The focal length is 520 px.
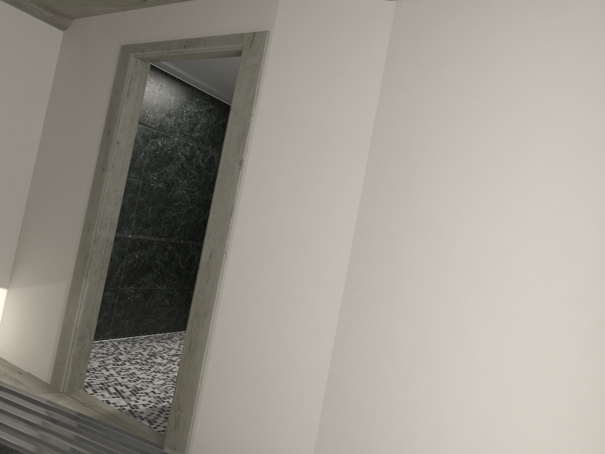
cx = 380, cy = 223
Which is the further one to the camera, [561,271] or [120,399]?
[120,399]

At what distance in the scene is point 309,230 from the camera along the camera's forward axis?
2785mm

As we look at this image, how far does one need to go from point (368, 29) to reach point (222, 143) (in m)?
3.98

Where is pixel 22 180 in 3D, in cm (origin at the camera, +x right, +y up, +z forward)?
(-289, 34, 417)

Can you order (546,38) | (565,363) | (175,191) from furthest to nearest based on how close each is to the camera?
(175,191)
(546,38)
(565,363)

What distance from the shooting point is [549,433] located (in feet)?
6.79

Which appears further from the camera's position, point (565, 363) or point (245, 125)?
point (245, 125)

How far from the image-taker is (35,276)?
400 centimetres

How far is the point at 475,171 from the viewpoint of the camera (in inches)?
94.1

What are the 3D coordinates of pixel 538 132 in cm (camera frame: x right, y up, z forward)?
(70, 40, 226)

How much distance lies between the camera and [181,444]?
2.92m

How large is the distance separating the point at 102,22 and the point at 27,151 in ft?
3.98

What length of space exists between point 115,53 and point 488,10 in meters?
2.87

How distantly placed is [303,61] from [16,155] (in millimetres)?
2755

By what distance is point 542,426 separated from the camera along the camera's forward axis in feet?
6.85

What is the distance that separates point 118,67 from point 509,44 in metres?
2.90

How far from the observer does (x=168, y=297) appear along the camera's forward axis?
5.85 meters

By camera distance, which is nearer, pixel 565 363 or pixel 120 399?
pixel 565 363

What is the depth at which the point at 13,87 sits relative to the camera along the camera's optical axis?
4.01m

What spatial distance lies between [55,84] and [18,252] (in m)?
1.40

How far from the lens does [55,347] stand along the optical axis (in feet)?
12.2

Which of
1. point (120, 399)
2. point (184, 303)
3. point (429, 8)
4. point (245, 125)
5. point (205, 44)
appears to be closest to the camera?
point (429, 8)

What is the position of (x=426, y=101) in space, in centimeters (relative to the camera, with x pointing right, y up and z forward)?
(23, 60, 258)
